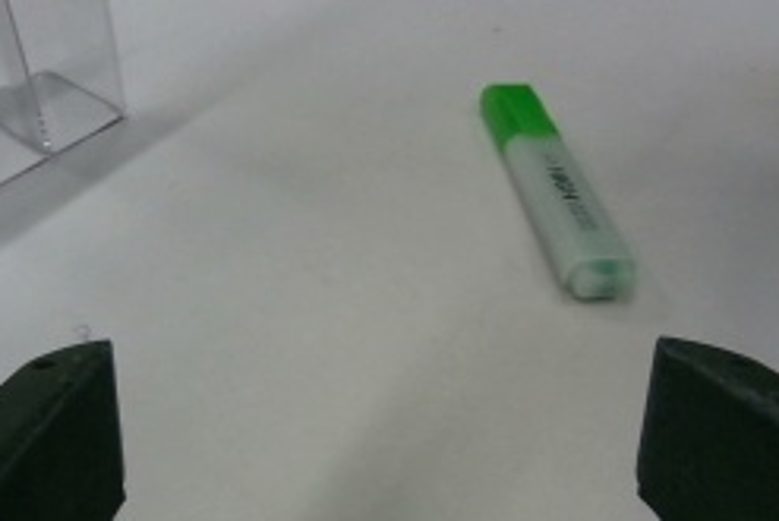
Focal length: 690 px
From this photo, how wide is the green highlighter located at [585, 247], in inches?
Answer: 0.9 in
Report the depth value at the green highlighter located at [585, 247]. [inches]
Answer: 9.1 in
